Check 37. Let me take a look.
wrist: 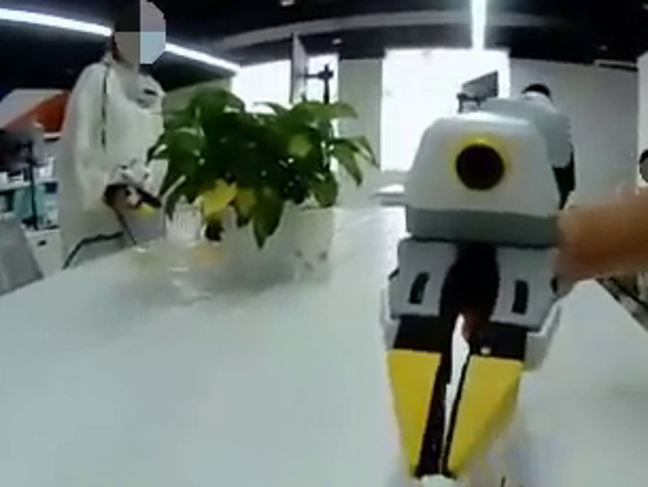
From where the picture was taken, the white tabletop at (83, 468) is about 25.8 cm away.
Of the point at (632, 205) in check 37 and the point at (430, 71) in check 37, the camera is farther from the point at (430, 71) in check 37.
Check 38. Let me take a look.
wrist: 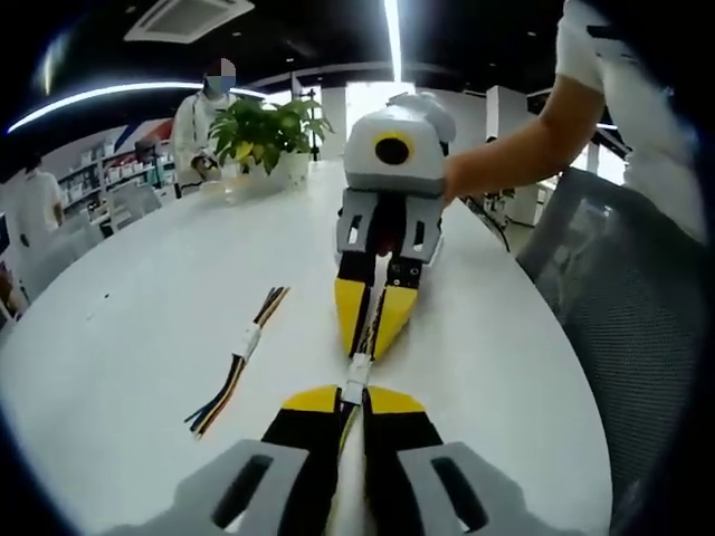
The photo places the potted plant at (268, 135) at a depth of 52.5 cm.
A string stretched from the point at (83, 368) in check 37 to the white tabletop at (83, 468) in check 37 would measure 19.5 cm.
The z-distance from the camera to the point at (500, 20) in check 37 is 455.6 cm.
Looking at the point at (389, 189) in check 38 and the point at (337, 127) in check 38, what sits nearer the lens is the point at (389, 189) in check 38.
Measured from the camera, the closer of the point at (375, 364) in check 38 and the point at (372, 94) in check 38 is the point at (375, 364) in check 38.
